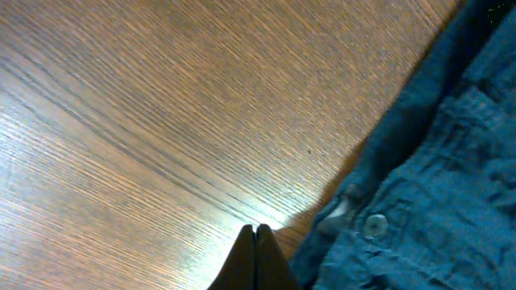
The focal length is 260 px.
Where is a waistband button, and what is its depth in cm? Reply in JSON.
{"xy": [372, 225], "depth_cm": 18.6}
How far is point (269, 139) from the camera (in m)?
0.159
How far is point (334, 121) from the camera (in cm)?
16.1
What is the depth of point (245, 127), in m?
0.154
